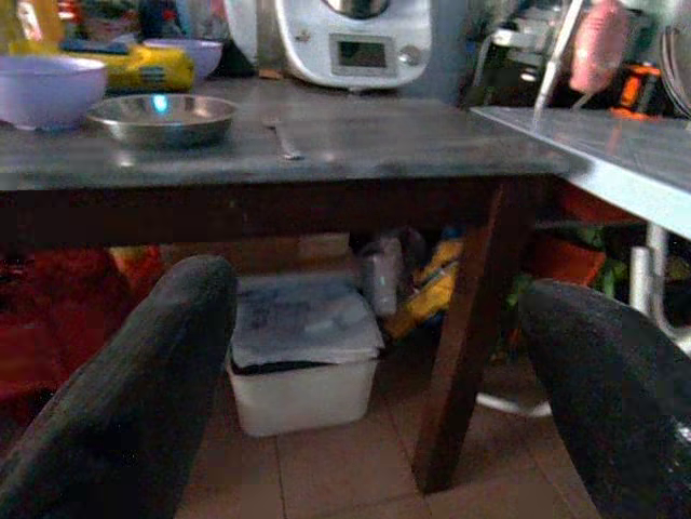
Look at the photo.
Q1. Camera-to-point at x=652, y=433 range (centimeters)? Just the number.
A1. 6.0

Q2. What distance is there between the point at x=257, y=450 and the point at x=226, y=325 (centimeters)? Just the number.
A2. 95.2

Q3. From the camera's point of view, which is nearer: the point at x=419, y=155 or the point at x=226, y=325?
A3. point at x=226, y=325

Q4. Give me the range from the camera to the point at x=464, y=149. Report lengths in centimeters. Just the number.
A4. 50.2

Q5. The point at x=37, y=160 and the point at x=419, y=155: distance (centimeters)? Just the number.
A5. 36.9

